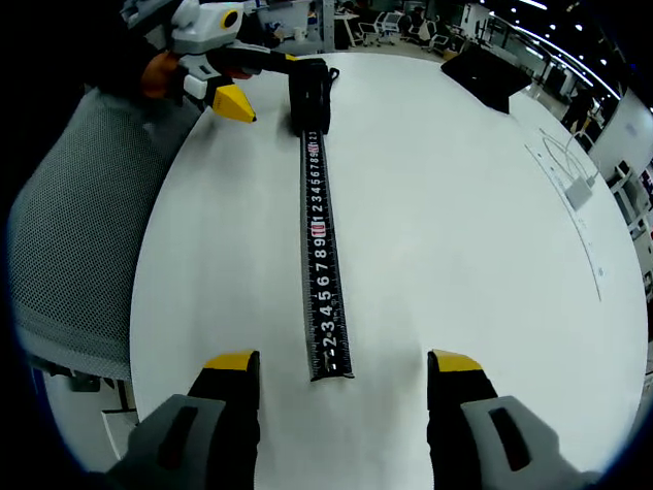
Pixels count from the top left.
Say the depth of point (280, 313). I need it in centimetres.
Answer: 14.5 centimetres.
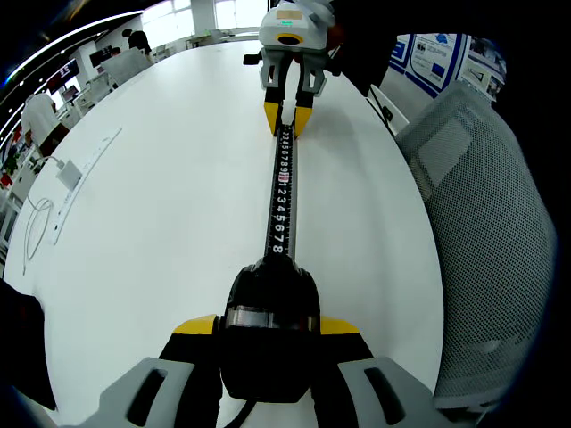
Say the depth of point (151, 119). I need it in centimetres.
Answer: 29.7 centimetres.
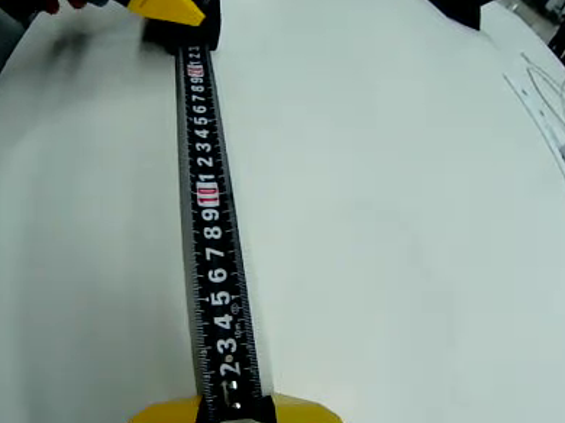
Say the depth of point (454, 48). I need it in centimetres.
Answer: 29.2 centimetres.
